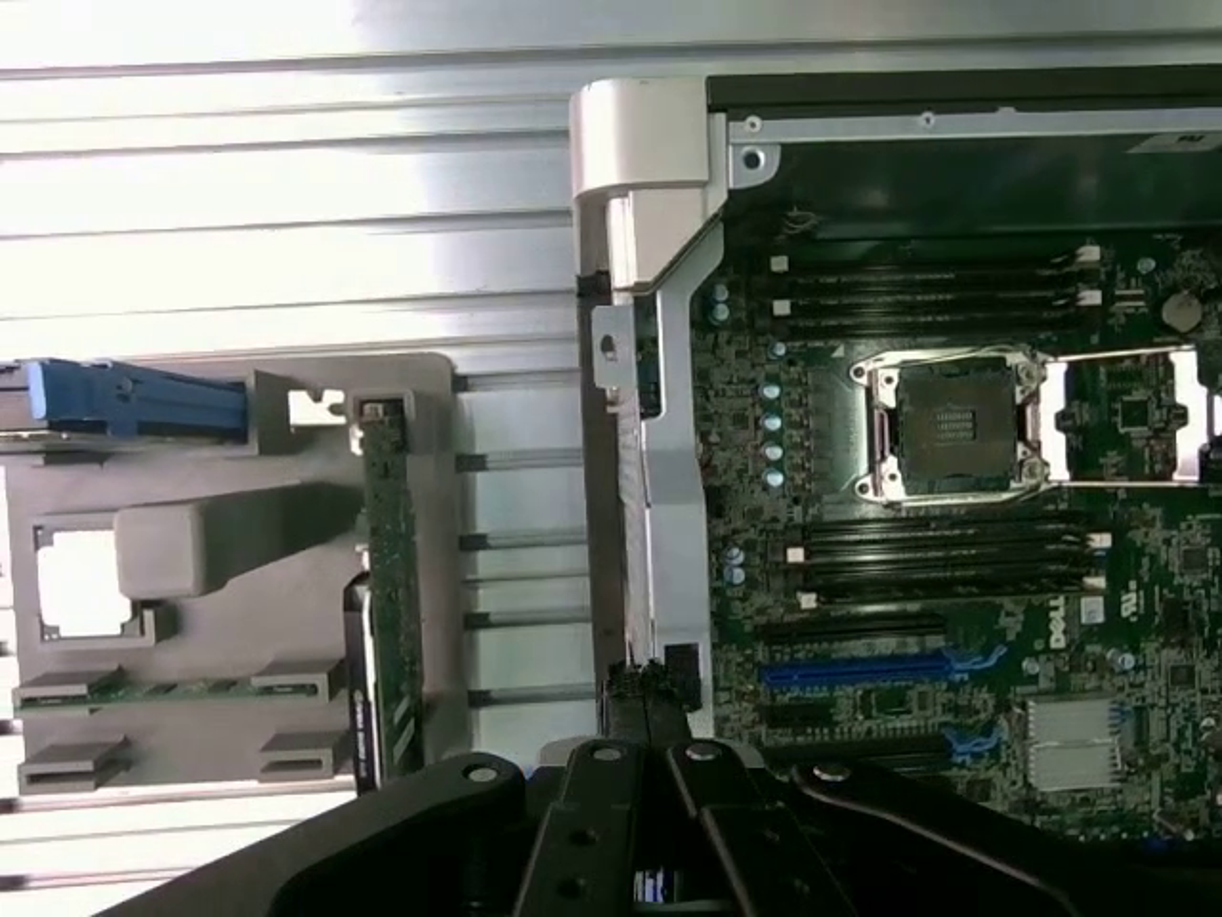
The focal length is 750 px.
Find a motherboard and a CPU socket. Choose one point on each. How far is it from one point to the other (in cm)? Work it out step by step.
Motherboard: pixel (961, 453), depth ≈ 36.3 cm
CPU socket: pixel (951, 411), depth ≈ 36.2 cm
Gap across the image ≈ 2.1 cm
Depth gap = 36.3 − 36.2 = 0.1 cm
Total distance = √(gap across the image² + depth gap²) = √(2.1² + 0.1²) = 2.1 cm
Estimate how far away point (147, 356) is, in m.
0.373
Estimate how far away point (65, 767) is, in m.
0.345
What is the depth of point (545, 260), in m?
0.375
